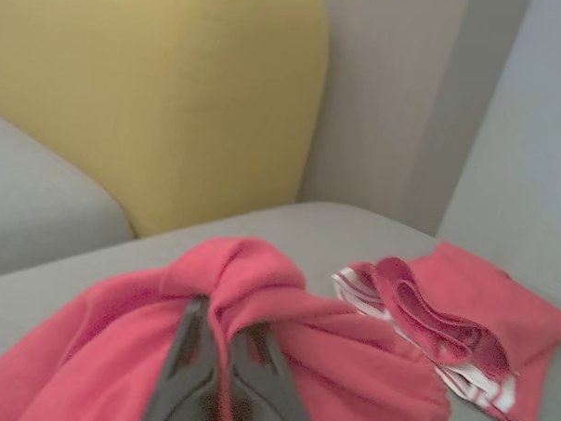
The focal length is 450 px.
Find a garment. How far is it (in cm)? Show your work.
Position in the image: (483, 325)
Endpoints: (376, 263), (544, 376)
Span in the image = √((544 - 376)² + (376 - 263)²) = 202 px
Real span ≈ 16.9 cm
Distance from the camera = focal length × real span / span in the image = 450 × 16.9 / 202 = 37.6 cm
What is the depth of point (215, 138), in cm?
64.3
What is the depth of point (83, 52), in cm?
73.4
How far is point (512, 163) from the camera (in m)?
0.824
